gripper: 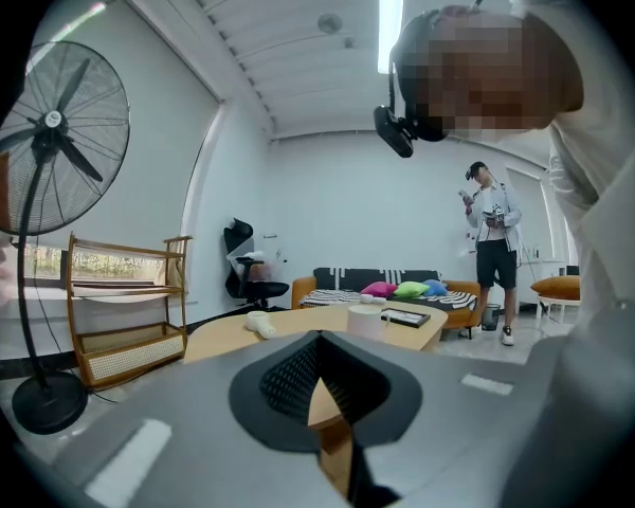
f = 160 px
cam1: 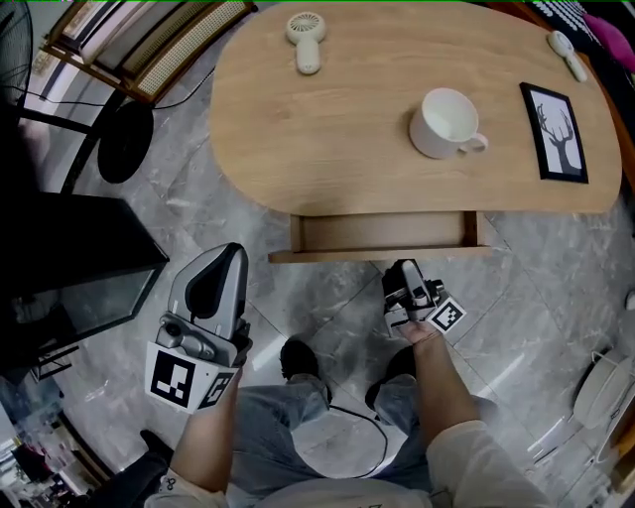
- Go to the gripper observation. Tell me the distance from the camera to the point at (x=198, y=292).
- 1.20 meters
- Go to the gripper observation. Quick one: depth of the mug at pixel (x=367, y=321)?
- 0.35 meters
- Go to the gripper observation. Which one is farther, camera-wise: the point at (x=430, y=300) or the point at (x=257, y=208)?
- The point at (x=257, y=208)
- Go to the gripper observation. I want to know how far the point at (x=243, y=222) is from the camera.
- 1.71 meters
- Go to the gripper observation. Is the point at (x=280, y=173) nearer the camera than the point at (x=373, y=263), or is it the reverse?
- The point at (x=373, y=263)
